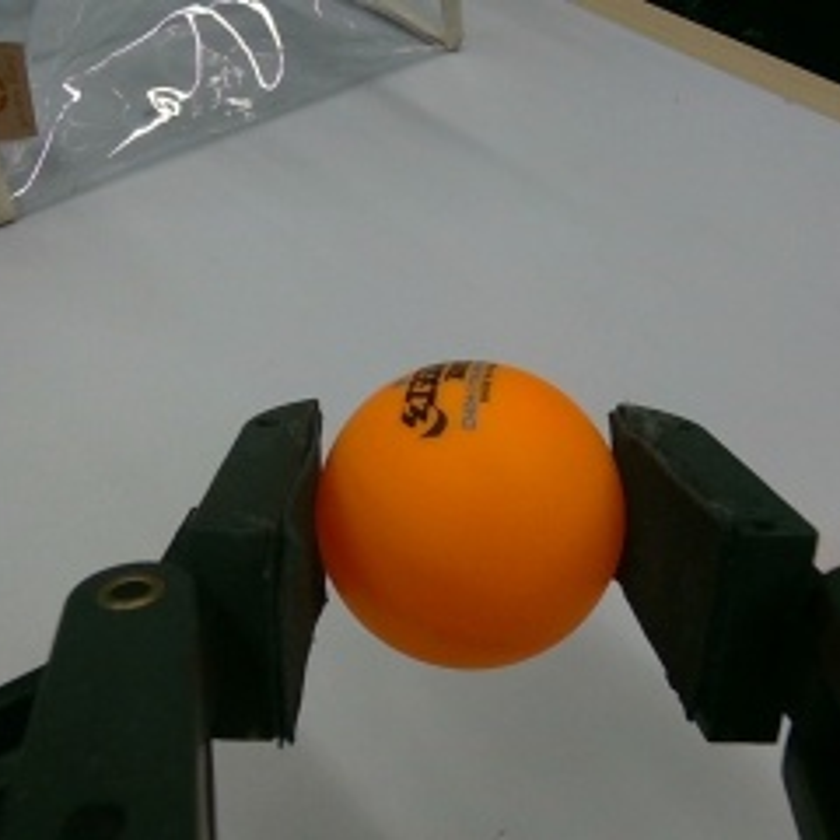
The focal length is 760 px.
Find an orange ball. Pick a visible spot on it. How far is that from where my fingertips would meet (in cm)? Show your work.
Where the fingertips would meet: pixel (464, 477), depth ≈ 11.2 cm
Orange ball: pixel (470, 488), depth ≈ 7.1 cm
Ahead = object depth − fingertip depth = 7.1 − 11.2 = -4.1 cm
Right of the fingertips ≈ -0.3 cm
Down from the fingertips ≈ -0.2 cm
Straight-line distance = √(ahead² + right² + down²) = √((-4.1)² + (-0.3)² + (-0.2)²) = 4.1 cm
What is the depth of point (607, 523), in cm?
7.8
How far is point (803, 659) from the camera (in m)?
0.068
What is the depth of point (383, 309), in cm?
25.5
